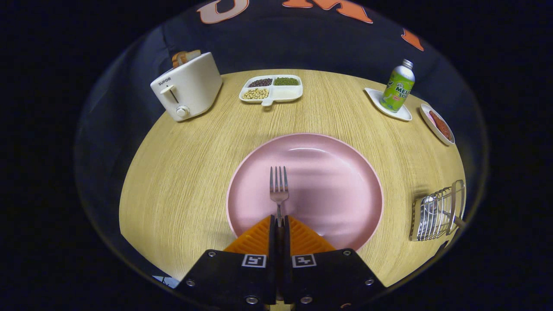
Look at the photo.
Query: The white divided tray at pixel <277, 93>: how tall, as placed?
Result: I'd say 22 mm.
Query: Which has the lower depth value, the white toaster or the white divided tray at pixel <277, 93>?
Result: It looks like the white toaster is nearer.
